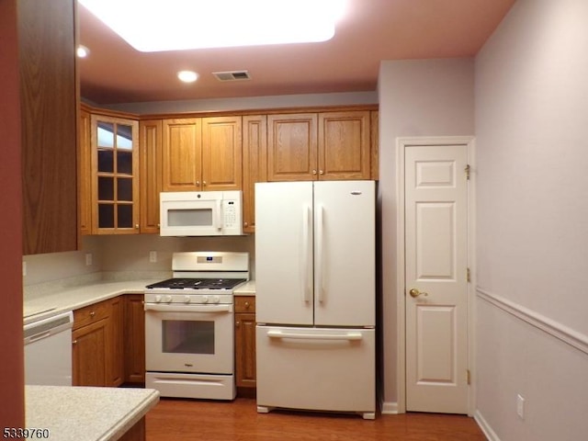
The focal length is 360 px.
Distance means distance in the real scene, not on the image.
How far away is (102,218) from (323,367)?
7.43 feet

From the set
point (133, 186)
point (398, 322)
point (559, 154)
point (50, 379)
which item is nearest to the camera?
point (559, 154)

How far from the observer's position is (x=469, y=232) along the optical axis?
106 inches

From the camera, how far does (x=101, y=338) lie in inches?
111

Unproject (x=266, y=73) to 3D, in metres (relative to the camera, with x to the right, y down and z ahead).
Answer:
(-0.22, -1.19, 2.92)

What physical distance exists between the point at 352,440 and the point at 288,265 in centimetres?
126

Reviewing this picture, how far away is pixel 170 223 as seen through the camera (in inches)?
129

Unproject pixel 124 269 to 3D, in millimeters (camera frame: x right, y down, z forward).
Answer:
(-1740, 504, 3703)

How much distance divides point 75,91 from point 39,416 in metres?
0.88

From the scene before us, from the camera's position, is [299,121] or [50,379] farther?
[299,121]

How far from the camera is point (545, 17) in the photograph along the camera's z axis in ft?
5.57

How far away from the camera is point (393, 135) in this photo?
277 cm

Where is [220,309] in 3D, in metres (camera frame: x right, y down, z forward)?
(-0.59, 0.72, 2.93)

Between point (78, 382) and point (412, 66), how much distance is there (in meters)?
3.38

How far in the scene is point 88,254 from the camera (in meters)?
3.54

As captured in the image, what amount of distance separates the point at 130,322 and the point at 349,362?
188 cm

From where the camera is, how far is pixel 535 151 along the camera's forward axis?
180 centimetres

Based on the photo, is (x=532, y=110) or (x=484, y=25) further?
(x=484, y=25)

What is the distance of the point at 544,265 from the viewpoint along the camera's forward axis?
5.57ft

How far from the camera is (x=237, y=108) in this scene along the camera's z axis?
11.5 feet

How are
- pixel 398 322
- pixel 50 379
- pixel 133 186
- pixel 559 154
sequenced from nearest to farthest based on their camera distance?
pixel 559 154 < pixel 50 379 < pixel 398 322 < pixel 133 186

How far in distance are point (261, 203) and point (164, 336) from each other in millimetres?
1421
